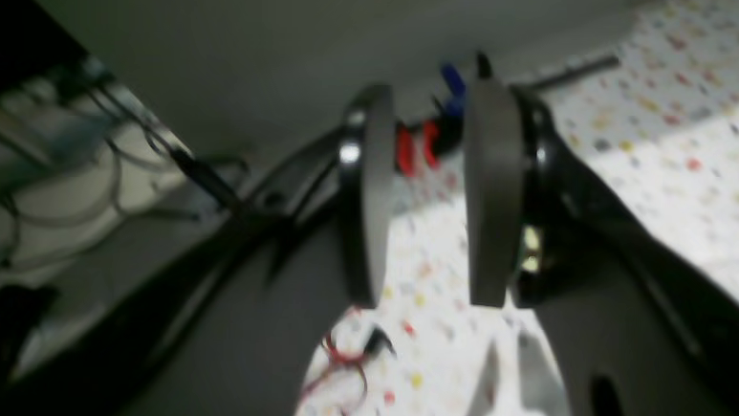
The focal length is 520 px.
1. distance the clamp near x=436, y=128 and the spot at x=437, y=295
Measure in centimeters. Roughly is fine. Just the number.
19
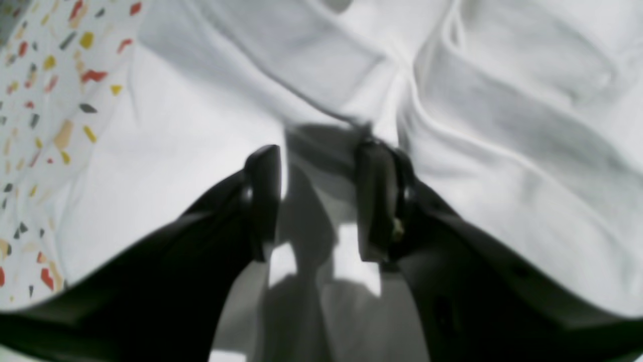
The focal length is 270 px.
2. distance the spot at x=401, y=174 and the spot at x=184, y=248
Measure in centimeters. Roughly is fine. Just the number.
6
